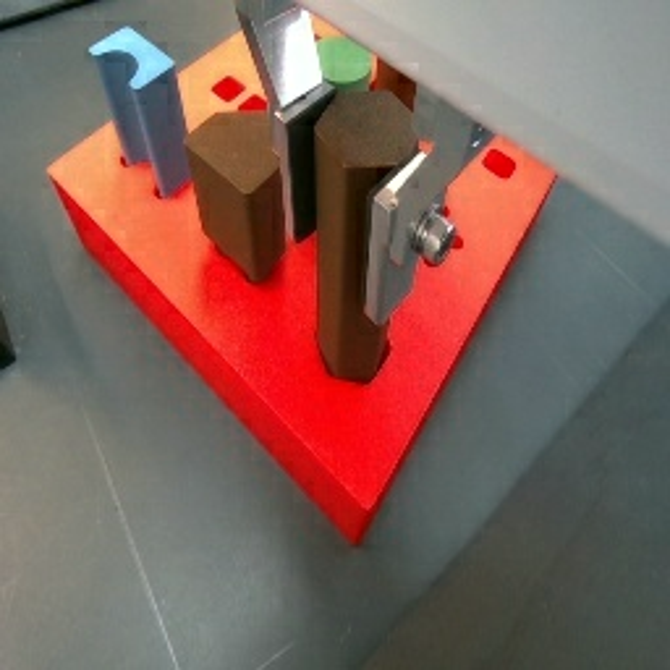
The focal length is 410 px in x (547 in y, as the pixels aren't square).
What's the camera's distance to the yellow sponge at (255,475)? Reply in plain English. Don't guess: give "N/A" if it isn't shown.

N/A

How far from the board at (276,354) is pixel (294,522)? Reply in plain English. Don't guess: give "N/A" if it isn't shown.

My estimate is 6.7 cm.

